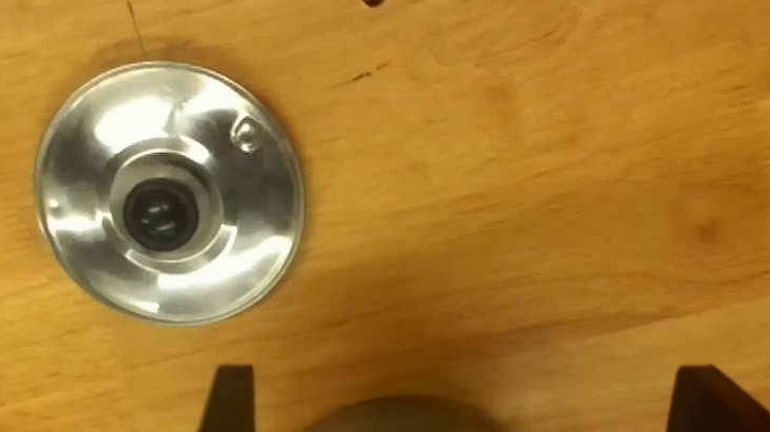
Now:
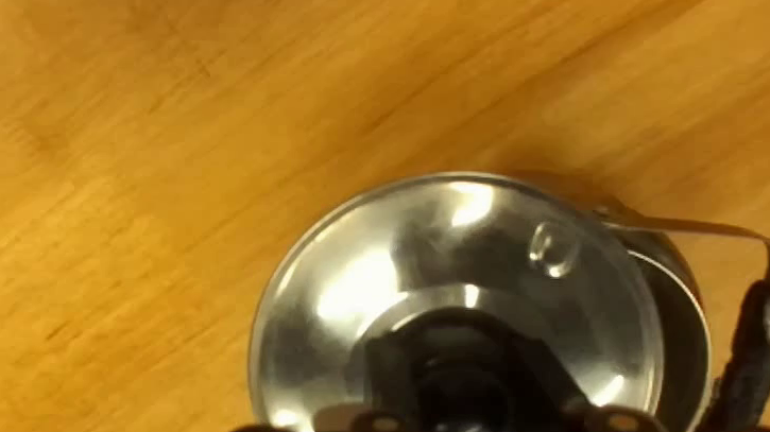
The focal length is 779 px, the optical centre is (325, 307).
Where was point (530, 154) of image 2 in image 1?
[461, 392]
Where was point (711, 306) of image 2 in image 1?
out of view
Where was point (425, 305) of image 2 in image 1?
out of view
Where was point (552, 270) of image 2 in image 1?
out of view
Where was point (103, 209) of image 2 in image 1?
[66, 308]
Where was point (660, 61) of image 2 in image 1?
[593, 358]
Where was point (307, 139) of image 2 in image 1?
[272, 315]
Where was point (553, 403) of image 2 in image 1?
on the gripper
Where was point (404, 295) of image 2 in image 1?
out of view
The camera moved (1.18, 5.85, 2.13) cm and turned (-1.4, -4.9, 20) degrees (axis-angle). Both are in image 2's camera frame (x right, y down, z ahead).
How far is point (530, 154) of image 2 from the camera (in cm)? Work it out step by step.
Match in image 1: (461, 392)
Lens distortion: small
Corrected for the turn = (461, 392) rotated by (1.4, 4.9, -20) degrees = (547, 310)
Disparity in y = 310 - 154 = 156 px
Pixels from centre = 310 - 307 = 3 px
Depth = (focal length · move down - pixels from centre · move ahead) / disparity = (779 · 5.85 - 3 · 2.13) / 156 = (4557.15 - 6.39) / 156 = 4550.76 / 156 = 29.2 cm
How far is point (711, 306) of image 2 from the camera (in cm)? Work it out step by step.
Match in image 1: out of view, so can't triangulate
Depth by eye ≈ 31.8 cm
